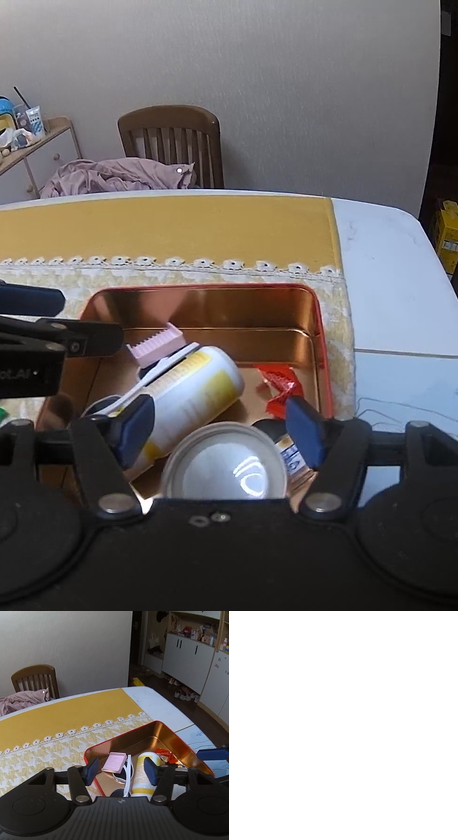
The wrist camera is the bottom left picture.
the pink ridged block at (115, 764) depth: 24.8 centimetres
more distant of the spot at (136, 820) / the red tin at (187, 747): The red tin at (187, 747)
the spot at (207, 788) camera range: 5.5 centimetres
